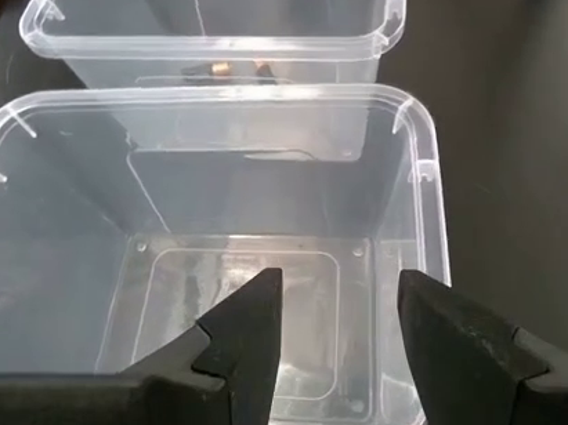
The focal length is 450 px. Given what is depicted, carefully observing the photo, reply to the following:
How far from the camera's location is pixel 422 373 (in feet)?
0.292

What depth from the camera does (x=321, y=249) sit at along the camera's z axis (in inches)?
14.83

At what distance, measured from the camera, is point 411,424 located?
6.83 inches

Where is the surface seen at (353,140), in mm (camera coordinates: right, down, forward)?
(44, -46, 281)

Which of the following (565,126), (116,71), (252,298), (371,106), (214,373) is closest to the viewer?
(214,373)

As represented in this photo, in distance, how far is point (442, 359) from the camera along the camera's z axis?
0.259ft

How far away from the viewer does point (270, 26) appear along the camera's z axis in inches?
19.22

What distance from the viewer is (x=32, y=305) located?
11.59 inches

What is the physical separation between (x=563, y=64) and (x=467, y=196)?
0.210m

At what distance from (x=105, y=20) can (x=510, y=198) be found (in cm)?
38.7

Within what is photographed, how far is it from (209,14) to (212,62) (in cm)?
20.2

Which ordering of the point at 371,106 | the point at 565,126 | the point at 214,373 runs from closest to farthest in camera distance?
the point at 214,373 → the point at 371,106 → the point at 565,126

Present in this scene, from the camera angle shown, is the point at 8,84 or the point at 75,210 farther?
the point at 8,84

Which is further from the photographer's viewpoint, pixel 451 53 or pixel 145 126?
pixel 451 53

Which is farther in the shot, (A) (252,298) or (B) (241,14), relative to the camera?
(B) (241,14)

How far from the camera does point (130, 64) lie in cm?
31.7

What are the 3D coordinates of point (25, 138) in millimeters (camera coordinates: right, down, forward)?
(-169, -48, 297)

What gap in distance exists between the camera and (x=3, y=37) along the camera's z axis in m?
0.569

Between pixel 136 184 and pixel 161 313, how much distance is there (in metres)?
0.105

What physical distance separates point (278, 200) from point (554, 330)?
232 mm

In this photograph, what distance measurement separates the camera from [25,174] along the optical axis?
0.298m

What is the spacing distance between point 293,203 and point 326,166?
0.052 m

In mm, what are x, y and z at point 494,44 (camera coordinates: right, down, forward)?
(233, -186, 485)
